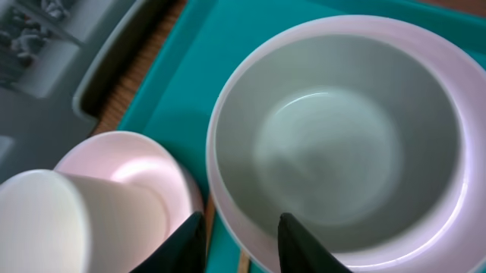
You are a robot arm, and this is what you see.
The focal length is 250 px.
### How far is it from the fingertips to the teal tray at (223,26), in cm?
Roughly 18.1cm.

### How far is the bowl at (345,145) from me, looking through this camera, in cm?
Roughly 17.1cm.

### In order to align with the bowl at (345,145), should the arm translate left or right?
Right.

